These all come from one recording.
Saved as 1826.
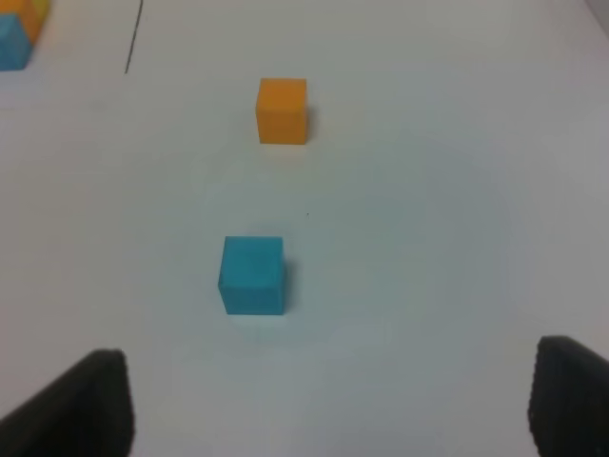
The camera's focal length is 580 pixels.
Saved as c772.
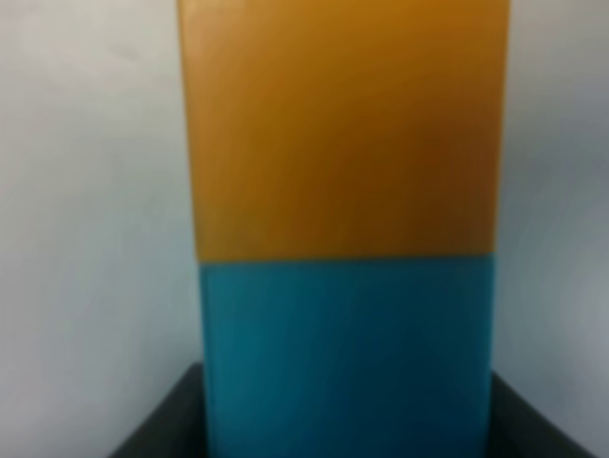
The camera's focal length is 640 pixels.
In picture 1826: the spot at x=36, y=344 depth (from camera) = 39 cm
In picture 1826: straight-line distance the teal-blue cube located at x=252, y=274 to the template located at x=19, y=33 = 39 cm
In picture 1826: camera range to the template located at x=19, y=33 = 58 cm
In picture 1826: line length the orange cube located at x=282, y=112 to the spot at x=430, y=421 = 26 cm
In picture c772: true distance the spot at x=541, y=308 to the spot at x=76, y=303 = 10 cm
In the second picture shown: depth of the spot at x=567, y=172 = 14 cm
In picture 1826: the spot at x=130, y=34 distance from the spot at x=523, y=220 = 44 cm
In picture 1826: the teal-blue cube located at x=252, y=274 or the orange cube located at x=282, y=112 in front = The teal-blue cube
